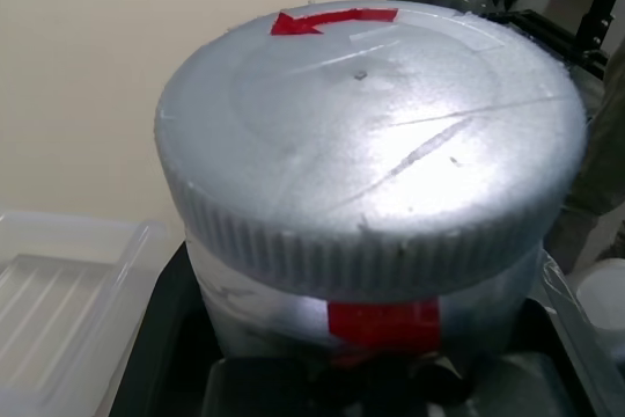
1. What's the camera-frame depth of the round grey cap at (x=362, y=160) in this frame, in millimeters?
57 millimetres
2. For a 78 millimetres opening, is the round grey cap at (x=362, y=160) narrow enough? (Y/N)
Y
